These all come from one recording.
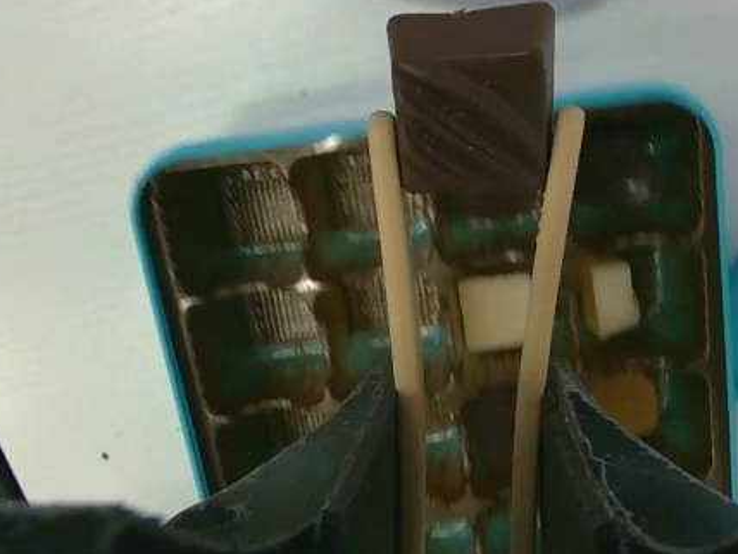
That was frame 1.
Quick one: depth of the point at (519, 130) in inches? 4.4 in.
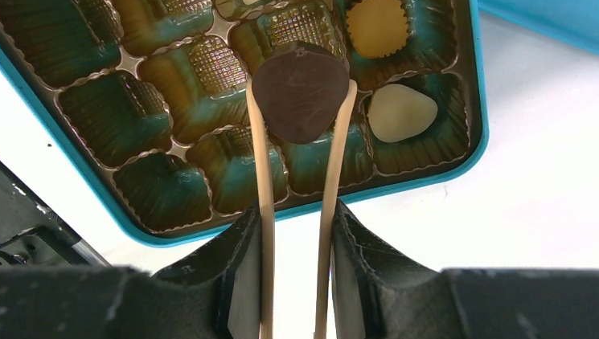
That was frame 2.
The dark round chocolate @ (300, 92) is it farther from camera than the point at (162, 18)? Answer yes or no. No.
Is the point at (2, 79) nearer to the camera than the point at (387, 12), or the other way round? The point at (387, 12).
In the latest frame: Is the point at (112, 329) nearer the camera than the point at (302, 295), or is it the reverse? The point at (112, 329).
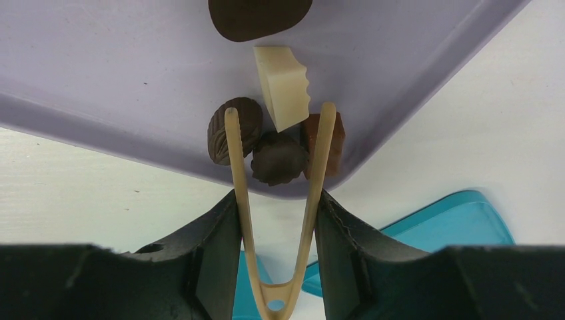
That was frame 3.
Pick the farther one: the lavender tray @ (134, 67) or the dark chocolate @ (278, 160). The dark chocolate.
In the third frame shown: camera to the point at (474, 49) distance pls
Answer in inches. 4.7 in.
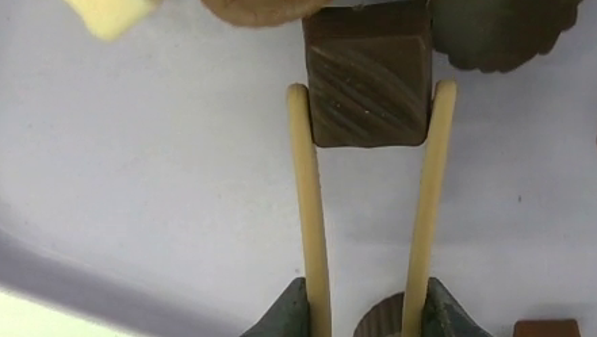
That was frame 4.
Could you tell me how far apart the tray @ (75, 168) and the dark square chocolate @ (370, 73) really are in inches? 3.5 in.
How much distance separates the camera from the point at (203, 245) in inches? 6.8 in.
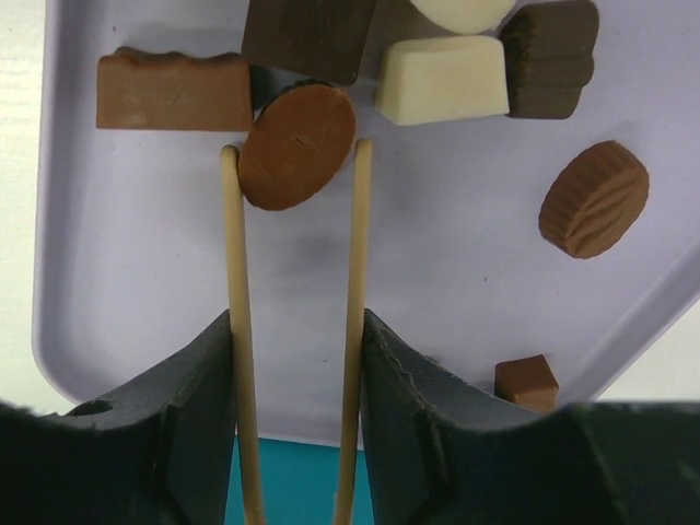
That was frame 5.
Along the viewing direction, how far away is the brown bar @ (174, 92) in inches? 4.0 in.
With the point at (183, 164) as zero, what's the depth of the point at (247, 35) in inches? -1.2 in.
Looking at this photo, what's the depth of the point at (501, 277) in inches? 7.0 in.
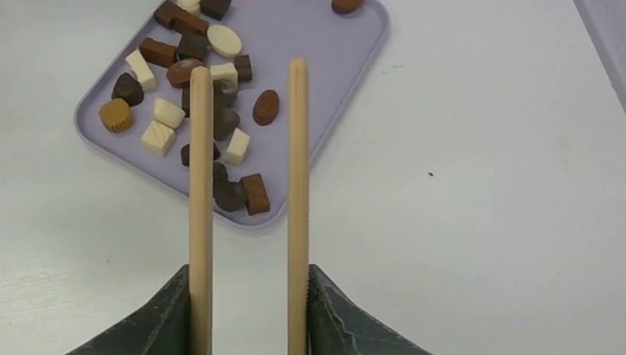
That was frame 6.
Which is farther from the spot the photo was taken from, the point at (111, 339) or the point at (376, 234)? The point at (376, 234).
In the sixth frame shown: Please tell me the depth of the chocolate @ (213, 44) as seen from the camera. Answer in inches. 20.3 in.
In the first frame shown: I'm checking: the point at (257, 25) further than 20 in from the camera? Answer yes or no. No.
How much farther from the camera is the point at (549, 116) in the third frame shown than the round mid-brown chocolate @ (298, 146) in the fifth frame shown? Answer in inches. 2.3 in.
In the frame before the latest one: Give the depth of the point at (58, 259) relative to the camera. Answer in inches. 5.4 in.
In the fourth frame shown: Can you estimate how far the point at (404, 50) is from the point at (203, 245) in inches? 3.6 in.
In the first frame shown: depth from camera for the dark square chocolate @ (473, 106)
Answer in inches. 4.3 in.
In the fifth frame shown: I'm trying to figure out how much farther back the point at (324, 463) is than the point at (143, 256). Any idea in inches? 2.0 in.
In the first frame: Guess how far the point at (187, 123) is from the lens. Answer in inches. 11.5 in.
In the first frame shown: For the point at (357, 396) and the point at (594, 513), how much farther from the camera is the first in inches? 2.0 in.
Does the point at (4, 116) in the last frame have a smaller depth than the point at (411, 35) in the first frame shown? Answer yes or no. No.
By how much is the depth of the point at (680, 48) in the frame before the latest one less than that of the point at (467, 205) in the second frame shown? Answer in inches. 3.6 in.
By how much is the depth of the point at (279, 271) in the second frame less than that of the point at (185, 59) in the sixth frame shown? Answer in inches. 9.2 in.
